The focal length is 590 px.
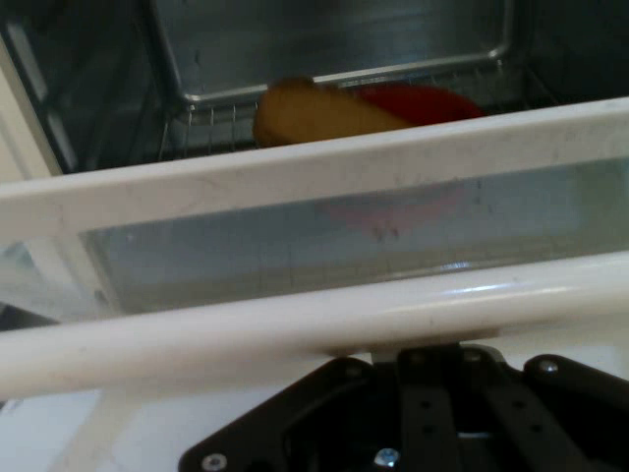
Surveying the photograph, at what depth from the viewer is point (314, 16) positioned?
57.0 centimetres

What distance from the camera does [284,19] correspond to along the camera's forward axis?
1.870ft
